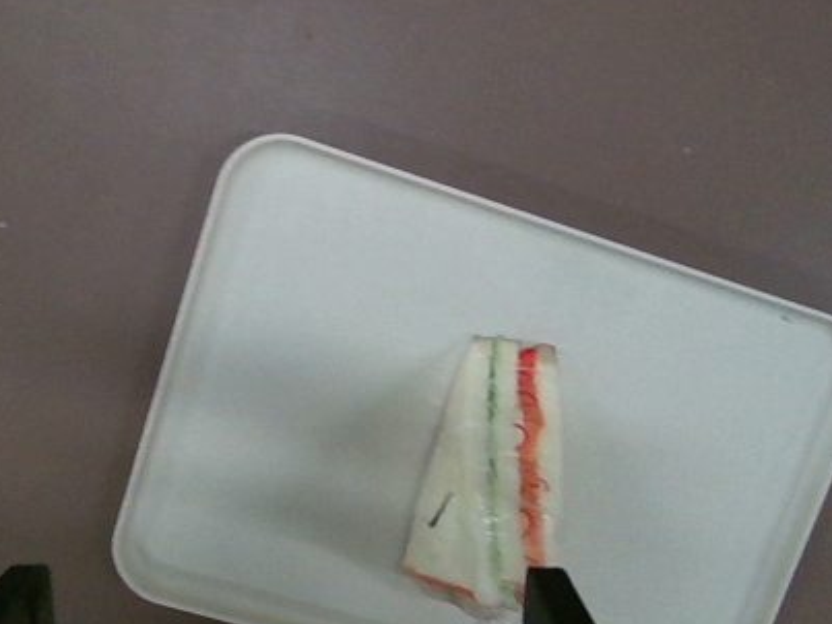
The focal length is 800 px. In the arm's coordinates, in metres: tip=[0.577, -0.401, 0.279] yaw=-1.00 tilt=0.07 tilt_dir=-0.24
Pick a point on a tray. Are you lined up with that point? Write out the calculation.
Tray: pixel (290, 352)
Going straight down, the gripper lands at: (304, 357)
Offset right in the image ≈ -0.008 m
Offset up in the image ≈ 0.003 m
Image right, in the arm's axes = (cos(yaw), sin(yaw)) = (cos(-1.00), sin(-1.00)) = (0.540, -0.841)
Image up, in the arm's axes = (-sin(yaw), cos(yaw)) = (0.841, 0.540)
Move = offset right × image right + offset up × image up = -0.008 × (0.540, -0.841) + 0.003 × (0.841, 0.540) = (-0.002, 0.008) m
New position = tip + move = (0.577, -0.401) + (-0.002, 0.008) = (0.575, -0.393) m
Length of the move = √((-0.002)² + 0.008²) = 0.008 m
Lined up (within 0.02 m)? 0.008 < 0.02, so yes
